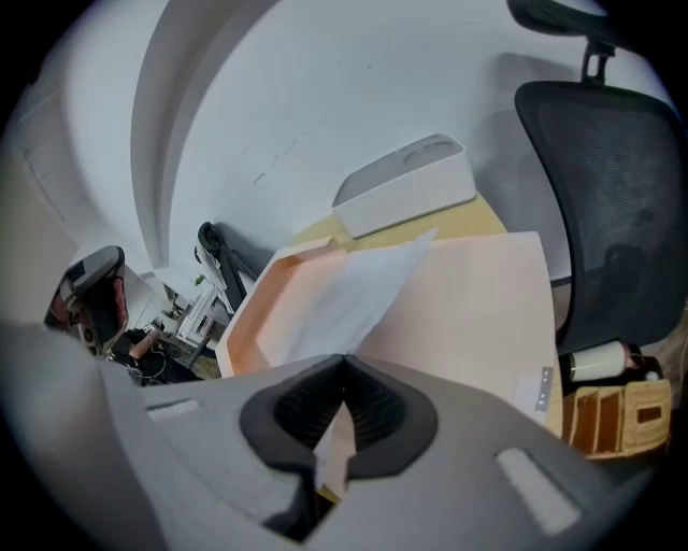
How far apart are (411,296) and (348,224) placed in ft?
0.663

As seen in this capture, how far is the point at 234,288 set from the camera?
2.306 ft

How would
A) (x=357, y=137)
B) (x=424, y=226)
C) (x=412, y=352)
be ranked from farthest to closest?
(x=357, y=137), (x=424, y=226), (x=412, y=352)

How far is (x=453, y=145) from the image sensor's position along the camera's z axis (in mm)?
203

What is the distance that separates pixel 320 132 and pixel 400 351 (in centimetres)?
52.6

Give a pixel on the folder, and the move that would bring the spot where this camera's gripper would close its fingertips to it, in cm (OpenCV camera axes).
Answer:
(483,301), offset (16.2, -2.2, 4.3)

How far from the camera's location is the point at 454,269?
19.1 cm

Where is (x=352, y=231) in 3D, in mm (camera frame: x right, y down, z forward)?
(14, -93, 349)

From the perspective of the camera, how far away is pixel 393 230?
307 millimetres

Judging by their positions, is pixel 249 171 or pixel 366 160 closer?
pixel 366 160

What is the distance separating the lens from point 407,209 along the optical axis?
274 mm

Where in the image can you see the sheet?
(356, 290)

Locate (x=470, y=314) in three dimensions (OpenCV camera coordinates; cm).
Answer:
(13.9, 4.5, 15.2)

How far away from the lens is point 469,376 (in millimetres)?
120

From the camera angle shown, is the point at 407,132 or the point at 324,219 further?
the point at 324,219

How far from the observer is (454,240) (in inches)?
8.37

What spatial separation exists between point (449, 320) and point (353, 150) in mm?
462

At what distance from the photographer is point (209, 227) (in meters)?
0.691

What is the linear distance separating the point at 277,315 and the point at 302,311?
0.082m
